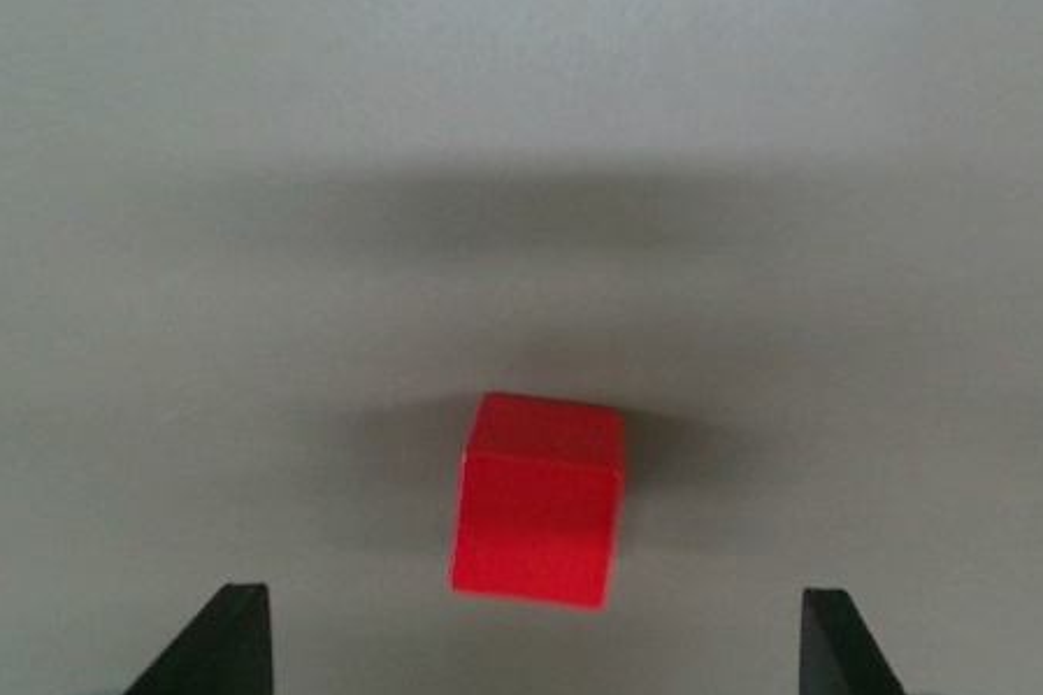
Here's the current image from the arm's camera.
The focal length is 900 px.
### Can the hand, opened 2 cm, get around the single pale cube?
no single pale cube in this image

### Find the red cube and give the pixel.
(540, 498)

